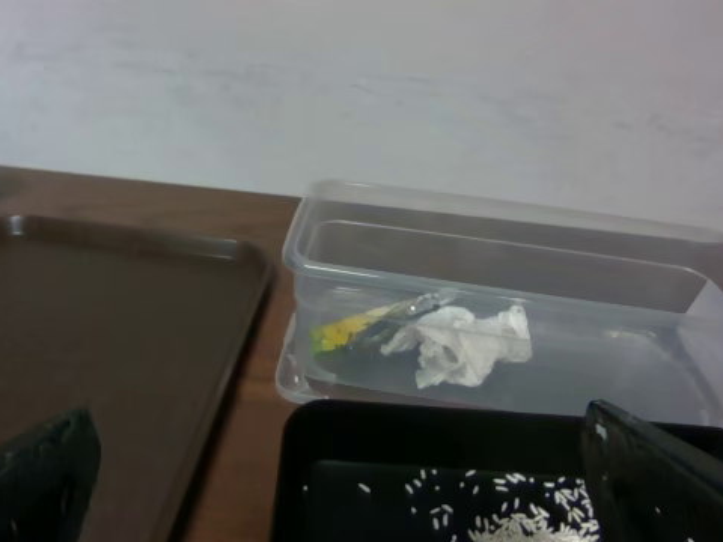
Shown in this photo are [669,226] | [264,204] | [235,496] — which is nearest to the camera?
[235,496]

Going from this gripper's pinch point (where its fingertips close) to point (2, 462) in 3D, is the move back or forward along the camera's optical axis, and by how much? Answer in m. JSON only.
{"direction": "back", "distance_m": 0.025}

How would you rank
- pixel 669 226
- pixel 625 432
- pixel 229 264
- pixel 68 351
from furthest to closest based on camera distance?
1. pixel 229 264
2. pixel 669 226
3. pixel 68 351
4. pixel 625 432

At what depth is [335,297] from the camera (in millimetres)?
290

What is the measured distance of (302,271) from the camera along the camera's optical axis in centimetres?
27.7

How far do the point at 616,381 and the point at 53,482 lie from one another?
31.9 cm

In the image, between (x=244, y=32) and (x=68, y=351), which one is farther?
(x=244, y=32)

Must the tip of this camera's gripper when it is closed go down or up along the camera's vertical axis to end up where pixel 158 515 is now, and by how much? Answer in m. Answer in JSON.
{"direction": "down", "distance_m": 0.091}

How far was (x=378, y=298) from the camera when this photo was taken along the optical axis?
291mm

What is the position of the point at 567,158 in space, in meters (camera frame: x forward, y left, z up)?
(0.577, -0.235, 0.129)

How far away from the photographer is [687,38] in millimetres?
512

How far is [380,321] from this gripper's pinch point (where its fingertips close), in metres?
0.21

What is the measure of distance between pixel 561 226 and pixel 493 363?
137 mm

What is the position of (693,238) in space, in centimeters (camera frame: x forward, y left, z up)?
(38.4, -25.0, 2.4)

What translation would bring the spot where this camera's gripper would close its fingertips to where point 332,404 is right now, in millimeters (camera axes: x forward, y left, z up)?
(175, 10, -39)

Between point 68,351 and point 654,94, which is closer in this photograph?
point 68,351

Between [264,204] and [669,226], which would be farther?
[264,204]

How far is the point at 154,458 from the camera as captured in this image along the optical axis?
27.1 cm

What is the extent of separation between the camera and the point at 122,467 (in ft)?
0.86

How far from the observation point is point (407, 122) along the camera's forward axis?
0.56m

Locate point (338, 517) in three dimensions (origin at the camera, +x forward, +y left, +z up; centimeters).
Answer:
(25.6, 1.3, -12.9)

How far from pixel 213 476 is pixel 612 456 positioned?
237mm

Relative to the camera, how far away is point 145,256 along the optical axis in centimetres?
45.0

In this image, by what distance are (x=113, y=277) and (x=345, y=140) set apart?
30.1 centimetres

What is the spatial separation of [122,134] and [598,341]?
21.98 inches

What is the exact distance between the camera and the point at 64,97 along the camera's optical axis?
0.56 meters

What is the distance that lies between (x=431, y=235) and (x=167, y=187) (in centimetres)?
36.9
